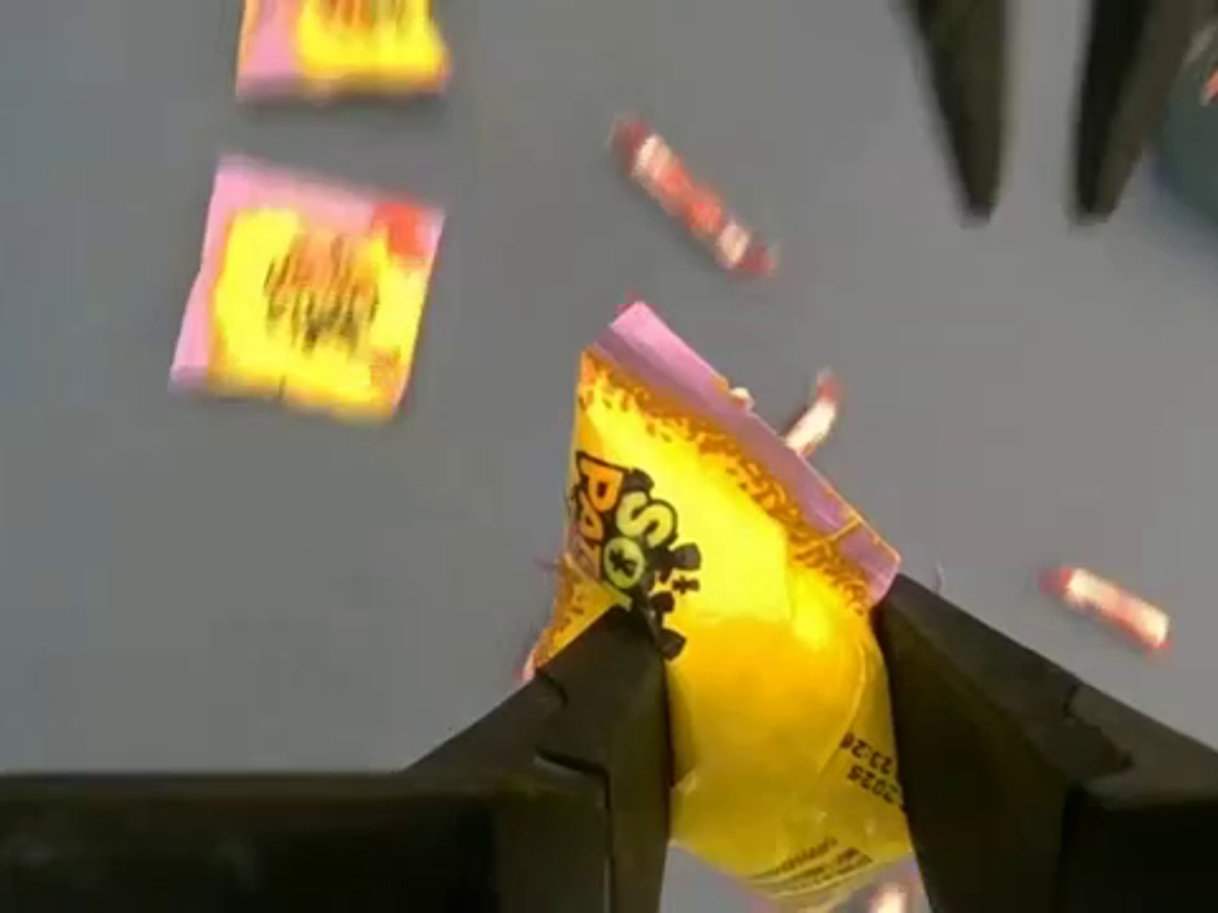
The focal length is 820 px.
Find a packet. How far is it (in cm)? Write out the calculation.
Pixel: (721, 543)
Edge pixels: (569, 480), (901, 812)
Size in the image = sqrt((901 - 569)^2 + (812 - 480)^2) = 470 px
Physical size: about 5.3 cm
Distance from the camera = focal length * physical size / size in the image = 820 * 5.3 / 470 = 9.2 cm
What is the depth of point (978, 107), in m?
0.15
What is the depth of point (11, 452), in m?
0.26
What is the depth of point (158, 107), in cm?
29.3
